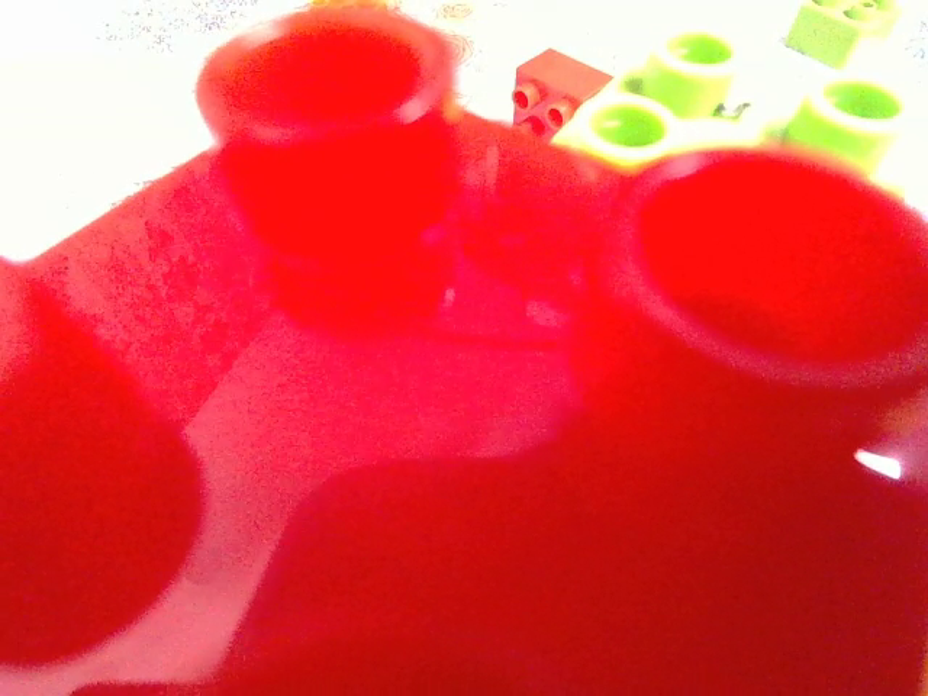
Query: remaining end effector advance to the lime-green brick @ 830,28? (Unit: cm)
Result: Roughly 22.2 centimetres.
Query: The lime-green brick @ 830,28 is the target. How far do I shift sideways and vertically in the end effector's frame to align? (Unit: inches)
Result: 6.3 inches to the right; 3.6 inches up.
